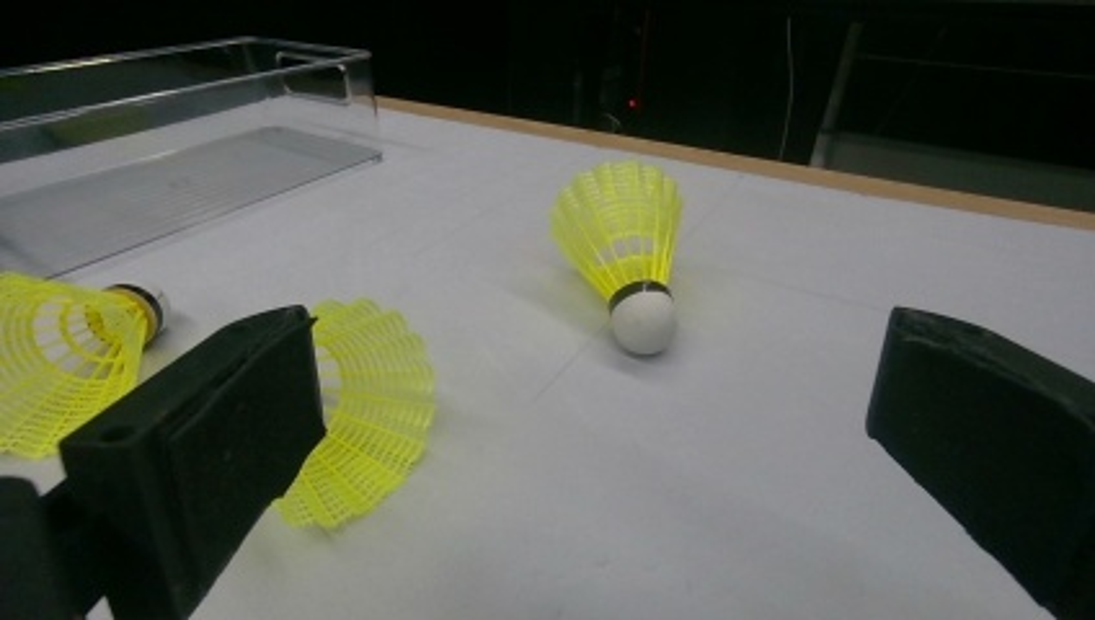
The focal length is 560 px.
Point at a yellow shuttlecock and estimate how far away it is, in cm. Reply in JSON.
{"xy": [618, 205], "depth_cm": 24.6}
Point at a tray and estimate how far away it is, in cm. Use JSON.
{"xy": [158, 135], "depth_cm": 29.8}
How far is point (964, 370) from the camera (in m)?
0.071
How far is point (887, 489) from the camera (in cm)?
17.9
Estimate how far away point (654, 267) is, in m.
0.239
